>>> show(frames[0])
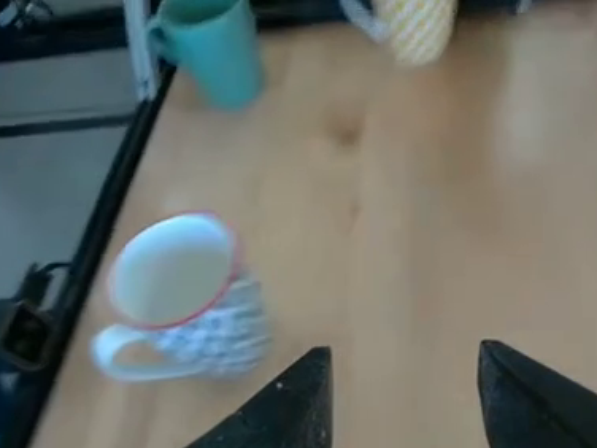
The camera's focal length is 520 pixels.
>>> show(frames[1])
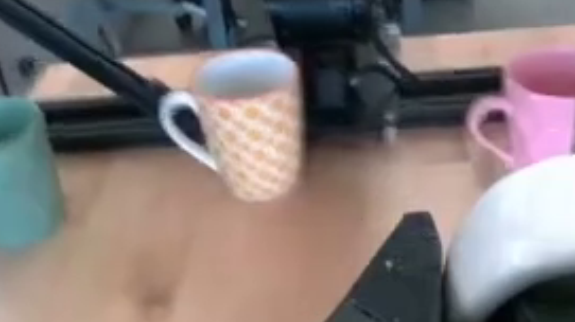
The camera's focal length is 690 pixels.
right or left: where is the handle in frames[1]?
left
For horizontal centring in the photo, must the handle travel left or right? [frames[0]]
right
